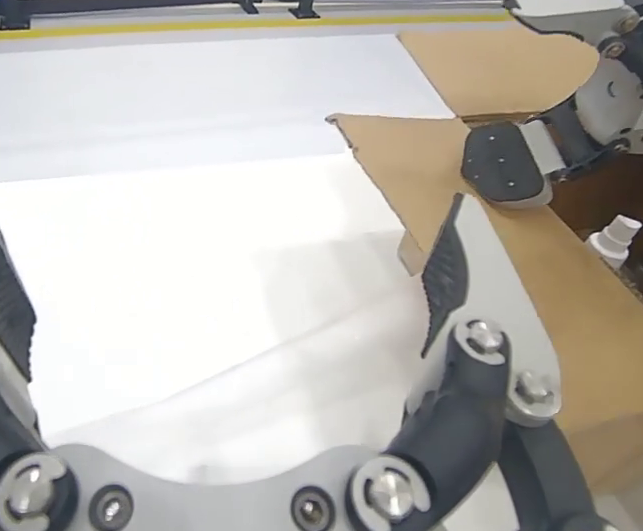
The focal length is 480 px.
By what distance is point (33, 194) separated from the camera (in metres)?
0.446

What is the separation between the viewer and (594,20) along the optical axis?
0.208 metres

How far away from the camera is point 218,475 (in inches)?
13.26

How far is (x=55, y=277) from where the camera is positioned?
0.393 metres

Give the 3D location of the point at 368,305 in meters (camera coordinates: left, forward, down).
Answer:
(-0.040, 0.457, 0.034)

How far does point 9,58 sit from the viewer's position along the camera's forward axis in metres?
1.643

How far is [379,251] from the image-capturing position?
50.4 centimetres

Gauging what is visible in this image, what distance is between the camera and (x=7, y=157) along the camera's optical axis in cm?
129.8

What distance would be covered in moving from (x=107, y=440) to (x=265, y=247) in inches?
8.73

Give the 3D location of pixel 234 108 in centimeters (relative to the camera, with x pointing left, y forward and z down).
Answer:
(31.2, 172.8, -58.7)

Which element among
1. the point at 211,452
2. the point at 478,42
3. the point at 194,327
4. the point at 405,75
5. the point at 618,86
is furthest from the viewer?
the point at 405,75

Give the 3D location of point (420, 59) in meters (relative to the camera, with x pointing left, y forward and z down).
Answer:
(-0.089, 0.423, -0.181)

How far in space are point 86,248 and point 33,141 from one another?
124.6cm

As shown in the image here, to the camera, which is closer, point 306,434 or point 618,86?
point 618,86

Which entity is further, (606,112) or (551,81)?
(551,81)

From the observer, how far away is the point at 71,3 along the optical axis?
1889mm

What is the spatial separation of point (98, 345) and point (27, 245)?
131 mm

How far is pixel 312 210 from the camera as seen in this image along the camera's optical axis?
52.3 cm

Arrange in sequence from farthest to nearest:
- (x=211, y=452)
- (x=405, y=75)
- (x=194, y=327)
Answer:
(x=405, y=75)
(x=194, y=327)
(x=211, y=452)

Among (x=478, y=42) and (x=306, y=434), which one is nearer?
(x=306, y=434)

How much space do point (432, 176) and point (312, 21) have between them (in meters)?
2.407

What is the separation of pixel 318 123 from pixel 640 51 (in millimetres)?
1603

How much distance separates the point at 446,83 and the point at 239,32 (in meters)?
2.064
